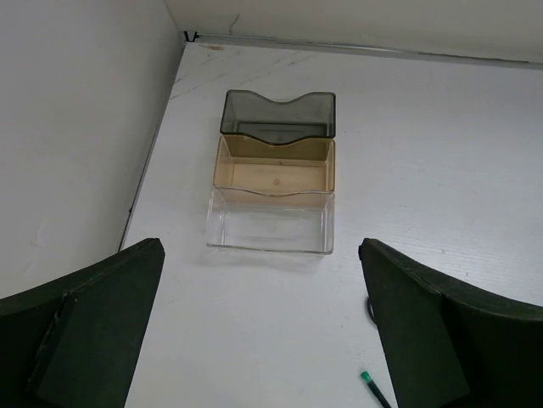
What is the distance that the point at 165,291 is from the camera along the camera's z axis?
45.6cm

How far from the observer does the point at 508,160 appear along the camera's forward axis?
49.5 centimetres

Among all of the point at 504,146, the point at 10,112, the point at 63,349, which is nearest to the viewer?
the point at 63,349

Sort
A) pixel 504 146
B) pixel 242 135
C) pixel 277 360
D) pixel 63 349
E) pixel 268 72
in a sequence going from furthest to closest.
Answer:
pixel 268 72 → pixel 504 146 → pixel 242 135 → pixel 277 360 → pixel 63 349

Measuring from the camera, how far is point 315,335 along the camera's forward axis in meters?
0.427

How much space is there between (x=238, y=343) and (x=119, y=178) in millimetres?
302

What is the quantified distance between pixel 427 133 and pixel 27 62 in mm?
526

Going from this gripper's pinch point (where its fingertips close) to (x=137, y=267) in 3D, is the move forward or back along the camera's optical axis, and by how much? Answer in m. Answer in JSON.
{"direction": "back", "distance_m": 0.026}

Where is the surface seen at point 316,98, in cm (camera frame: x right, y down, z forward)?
(6.1, -16.1, 48.2)

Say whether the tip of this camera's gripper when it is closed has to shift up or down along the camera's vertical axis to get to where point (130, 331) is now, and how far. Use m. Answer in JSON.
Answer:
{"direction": "down", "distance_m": 0.028}

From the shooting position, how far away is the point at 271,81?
57.1 centimetres

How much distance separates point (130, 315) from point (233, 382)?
34.5 centimetres

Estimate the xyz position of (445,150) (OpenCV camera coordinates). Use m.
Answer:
(0.263, -0.089, 0.506)

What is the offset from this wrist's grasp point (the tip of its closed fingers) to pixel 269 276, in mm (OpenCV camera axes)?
(0, 77, 306)

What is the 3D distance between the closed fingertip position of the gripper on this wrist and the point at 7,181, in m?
0.320

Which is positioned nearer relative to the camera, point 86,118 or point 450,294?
point 450,294

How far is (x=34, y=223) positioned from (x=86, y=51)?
221 mm

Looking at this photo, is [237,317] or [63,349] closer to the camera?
[63,349]

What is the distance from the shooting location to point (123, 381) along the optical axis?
11.3cm

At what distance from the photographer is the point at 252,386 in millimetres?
410

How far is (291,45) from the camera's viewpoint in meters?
0.600

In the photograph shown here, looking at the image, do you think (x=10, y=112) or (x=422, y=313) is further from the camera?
(x=10, y=112)

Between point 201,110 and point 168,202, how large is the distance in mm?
169

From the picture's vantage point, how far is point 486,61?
564mm

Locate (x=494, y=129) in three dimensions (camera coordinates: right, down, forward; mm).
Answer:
(344, -123, 514)

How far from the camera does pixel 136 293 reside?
122 mm

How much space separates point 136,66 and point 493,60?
1.956 ft
